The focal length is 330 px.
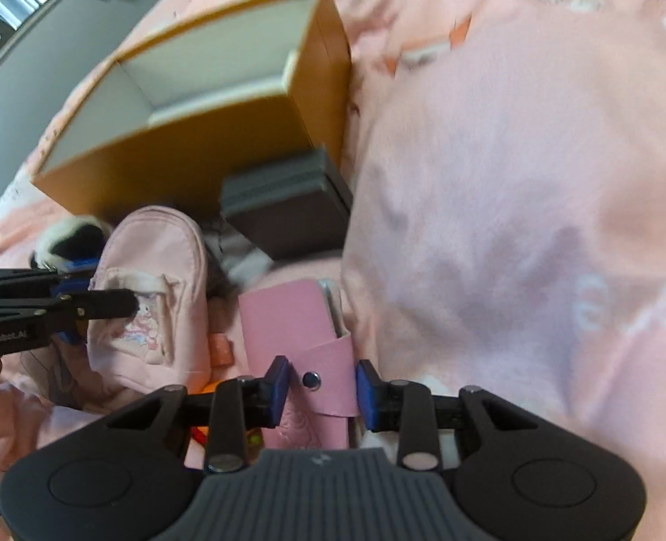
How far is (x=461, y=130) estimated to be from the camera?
5.20 inches

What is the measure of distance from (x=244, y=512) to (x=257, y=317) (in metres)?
0.119

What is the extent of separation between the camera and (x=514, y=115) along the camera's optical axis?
0.113 m

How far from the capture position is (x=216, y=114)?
0.178m

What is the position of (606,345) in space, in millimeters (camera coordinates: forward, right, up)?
(73, 82, -21)

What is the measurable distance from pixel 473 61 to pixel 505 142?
6.9 centimetres

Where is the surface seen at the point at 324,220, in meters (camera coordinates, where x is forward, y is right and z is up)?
(0.222, -0.006, 0.033)

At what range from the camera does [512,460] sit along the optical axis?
5.2 centimetres

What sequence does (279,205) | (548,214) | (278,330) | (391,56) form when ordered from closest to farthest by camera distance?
(548,214) → (278,330) → (279,205) → (391,56)

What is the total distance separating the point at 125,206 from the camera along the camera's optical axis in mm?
280

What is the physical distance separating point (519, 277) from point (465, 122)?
7.5 centimetres

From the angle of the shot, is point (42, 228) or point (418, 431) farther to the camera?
point (42, 228)

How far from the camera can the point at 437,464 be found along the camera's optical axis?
54 millimetres

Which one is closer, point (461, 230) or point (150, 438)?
point (150, 438)

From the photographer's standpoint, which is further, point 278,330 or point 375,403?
point 278,330

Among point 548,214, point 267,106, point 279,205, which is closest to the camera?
point 548,214

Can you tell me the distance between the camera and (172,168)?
0.745 ft

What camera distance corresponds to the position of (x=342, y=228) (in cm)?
22.9

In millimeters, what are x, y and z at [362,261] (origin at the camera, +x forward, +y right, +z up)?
(187, 17, 5)

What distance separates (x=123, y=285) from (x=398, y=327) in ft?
0.580

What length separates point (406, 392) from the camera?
89 millimetres

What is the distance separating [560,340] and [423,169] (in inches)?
3.77

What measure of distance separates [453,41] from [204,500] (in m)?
0.378
